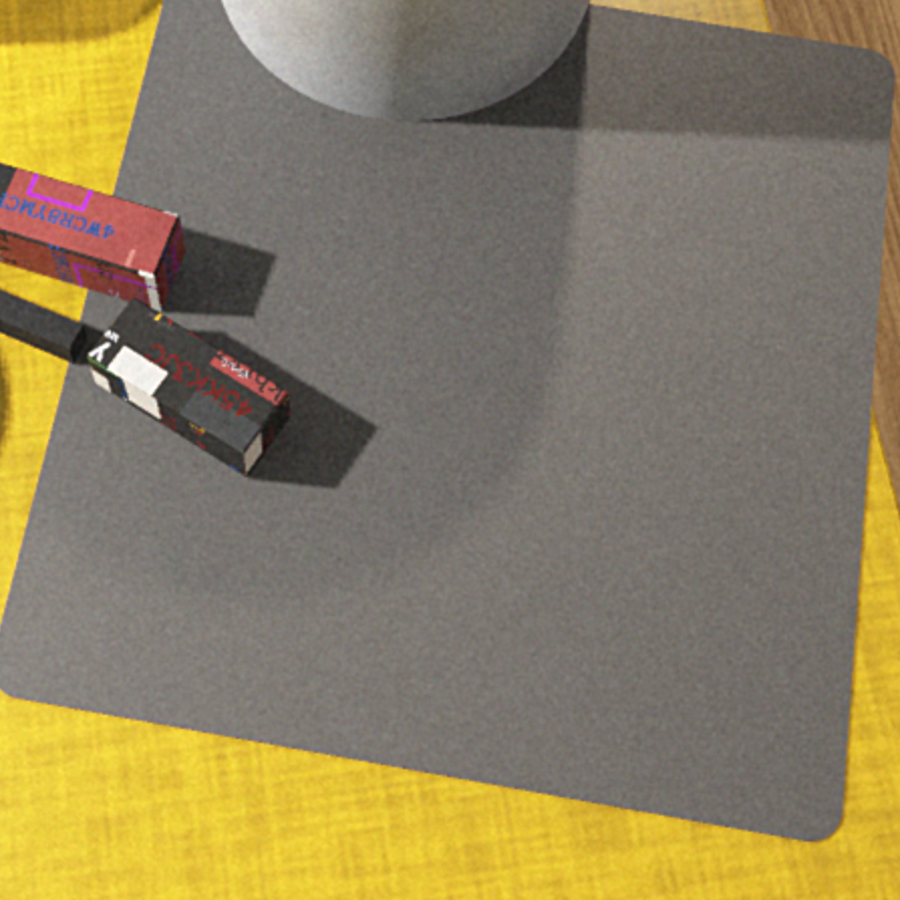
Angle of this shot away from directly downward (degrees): 21 degrees
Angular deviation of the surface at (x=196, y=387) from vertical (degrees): 90 degrees
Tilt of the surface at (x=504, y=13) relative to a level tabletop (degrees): 85 degrees
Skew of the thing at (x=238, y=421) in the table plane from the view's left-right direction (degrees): 32 degrees
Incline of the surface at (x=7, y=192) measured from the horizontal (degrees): 0 degrees
